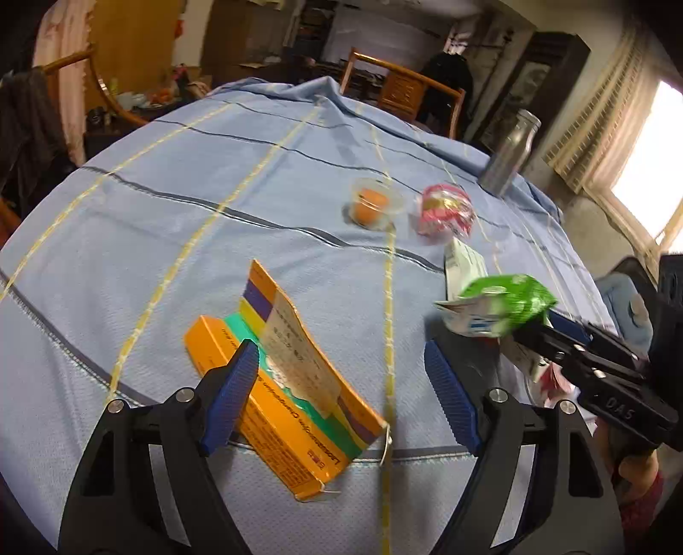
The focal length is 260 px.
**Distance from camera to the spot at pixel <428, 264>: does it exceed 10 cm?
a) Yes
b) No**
a

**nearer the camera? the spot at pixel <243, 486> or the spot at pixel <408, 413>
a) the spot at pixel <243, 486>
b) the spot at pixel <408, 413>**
a

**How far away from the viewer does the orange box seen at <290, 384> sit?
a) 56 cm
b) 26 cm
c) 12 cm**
c

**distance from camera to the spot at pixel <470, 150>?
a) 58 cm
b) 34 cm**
a

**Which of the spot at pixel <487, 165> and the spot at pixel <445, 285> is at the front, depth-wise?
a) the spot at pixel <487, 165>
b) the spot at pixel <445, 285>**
b

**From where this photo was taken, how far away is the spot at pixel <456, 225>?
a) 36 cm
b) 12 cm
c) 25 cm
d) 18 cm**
c

